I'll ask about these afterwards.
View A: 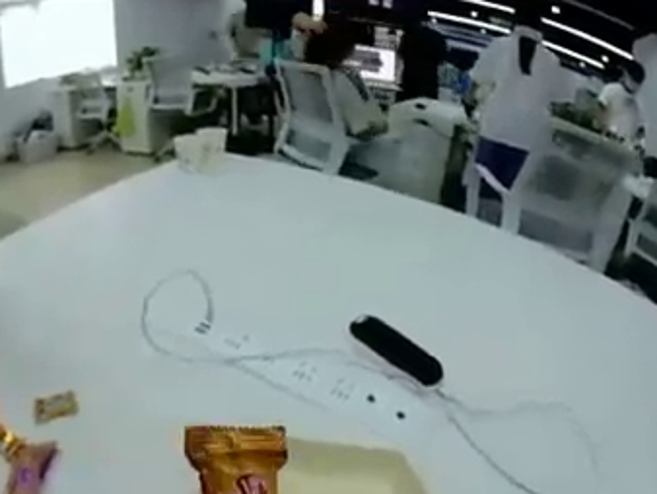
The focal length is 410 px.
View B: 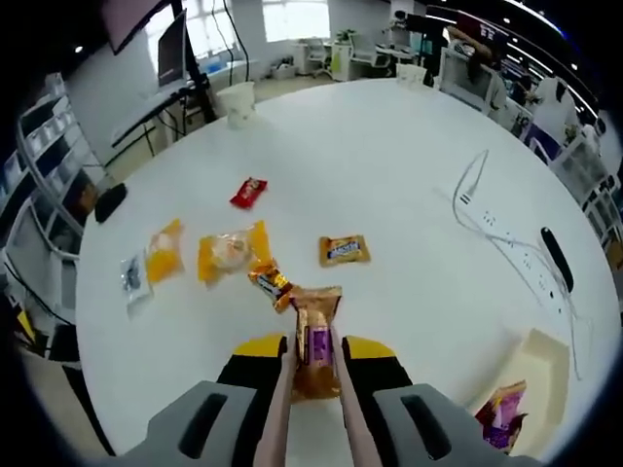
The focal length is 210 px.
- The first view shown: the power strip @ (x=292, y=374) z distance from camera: 393mm
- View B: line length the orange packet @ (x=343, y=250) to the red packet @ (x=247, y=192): 126mm
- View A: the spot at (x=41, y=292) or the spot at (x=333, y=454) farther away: the spot at (x=41, y=292)
